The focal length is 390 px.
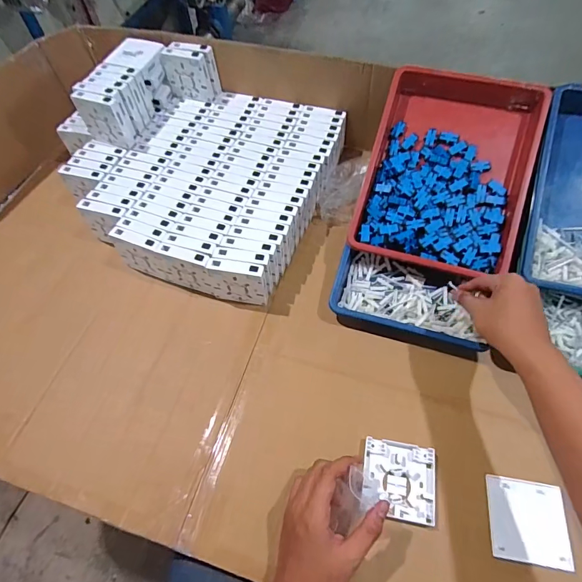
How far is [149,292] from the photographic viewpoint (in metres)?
0.674

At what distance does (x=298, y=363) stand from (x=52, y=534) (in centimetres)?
104.2

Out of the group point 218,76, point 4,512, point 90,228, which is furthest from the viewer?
point 4,512

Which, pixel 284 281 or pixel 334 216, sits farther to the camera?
pixel 334 216

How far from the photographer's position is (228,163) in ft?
2.306

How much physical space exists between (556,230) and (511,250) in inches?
3.49

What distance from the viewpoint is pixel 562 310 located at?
57.6cm

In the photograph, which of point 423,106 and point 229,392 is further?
point 423,106

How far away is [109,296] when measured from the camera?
0.670 meters

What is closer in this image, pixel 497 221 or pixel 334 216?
pixel 497 221

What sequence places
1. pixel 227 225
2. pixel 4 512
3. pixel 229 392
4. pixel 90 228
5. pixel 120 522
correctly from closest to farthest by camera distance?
pixel 120 522 < pixel 229 392 < pixel 227 225 < pixel 90 228 < pixel 4 512

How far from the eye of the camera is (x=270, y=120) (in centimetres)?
76.0

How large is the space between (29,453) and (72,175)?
0.469m

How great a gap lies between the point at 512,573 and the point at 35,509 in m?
1.254

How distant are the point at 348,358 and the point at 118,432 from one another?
34.5cm

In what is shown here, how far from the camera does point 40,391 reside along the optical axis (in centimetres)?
57.7

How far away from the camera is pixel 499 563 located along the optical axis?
444mm

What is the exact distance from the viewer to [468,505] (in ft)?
1.554

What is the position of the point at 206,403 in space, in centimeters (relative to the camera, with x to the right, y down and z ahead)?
(-12.0, 16.0, 55.6)

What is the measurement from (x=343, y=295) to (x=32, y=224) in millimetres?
617

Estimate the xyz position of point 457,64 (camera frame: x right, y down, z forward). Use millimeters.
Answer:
(874, -1193, 2063)

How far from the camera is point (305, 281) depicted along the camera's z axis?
663 mm

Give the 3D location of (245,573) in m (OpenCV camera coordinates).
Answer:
(-0.052, 0.324, 0.451)
